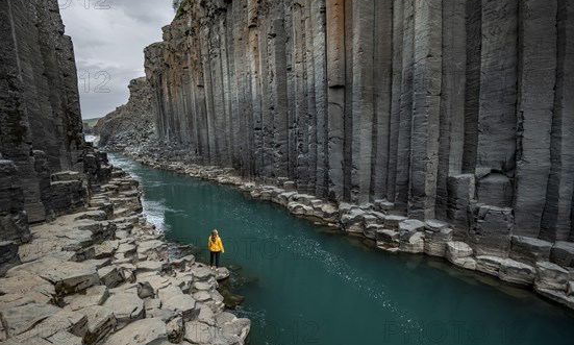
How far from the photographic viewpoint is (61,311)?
445 centimetres

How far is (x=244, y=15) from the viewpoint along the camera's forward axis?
23859 millimetres

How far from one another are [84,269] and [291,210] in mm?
12137

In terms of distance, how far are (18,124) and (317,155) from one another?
42.4ft

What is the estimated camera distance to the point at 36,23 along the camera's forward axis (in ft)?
37.9

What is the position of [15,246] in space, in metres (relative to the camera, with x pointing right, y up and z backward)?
(-5.67, -1.54, -5.80)

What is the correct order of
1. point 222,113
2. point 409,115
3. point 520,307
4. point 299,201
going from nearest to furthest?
point 520,307
point 409,115
point 299,201
point 222,113

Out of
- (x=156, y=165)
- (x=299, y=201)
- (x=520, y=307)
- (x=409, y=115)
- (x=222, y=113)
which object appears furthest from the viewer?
(x=156, y=165)

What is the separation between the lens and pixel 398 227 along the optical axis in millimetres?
11668

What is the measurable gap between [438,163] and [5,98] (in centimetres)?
1423

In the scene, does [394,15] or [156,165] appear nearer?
[394,15]

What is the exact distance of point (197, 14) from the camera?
32.0m

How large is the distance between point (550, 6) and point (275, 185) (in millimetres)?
16430

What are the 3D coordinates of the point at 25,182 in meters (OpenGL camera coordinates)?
(-7.89, -0.31, -8.41)

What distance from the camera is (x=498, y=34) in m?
9.22

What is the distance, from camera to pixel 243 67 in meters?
25.0

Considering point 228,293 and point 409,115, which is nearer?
point 228,293

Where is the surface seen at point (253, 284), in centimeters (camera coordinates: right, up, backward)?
(-111, -367, -941)

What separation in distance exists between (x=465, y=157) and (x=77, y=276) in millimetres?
12004

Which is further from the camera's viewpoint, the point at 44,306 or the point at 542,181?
the point at 542,181

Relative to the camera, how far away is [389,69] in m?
13.0

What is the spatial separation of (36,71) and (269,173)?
568 inches

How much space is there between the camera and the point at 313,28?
16.4 m
